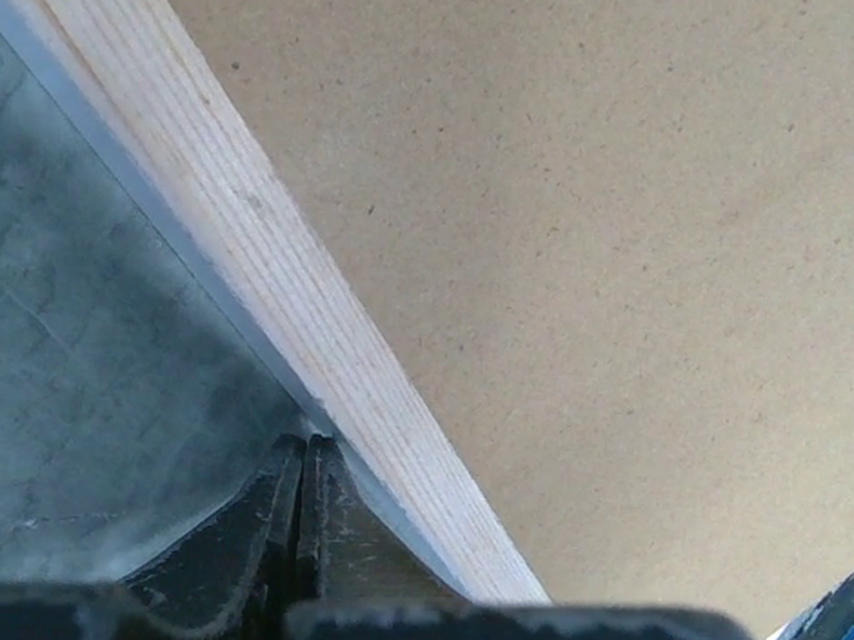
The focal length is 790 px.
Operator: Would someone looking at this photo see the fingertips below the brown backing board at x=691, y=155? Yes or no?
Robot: Yes.
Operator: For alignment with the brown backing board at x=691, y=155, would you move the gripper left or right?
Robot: Should be right.
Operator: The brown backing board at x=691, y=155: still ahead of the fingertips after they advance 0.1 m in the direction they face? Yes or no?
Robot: No
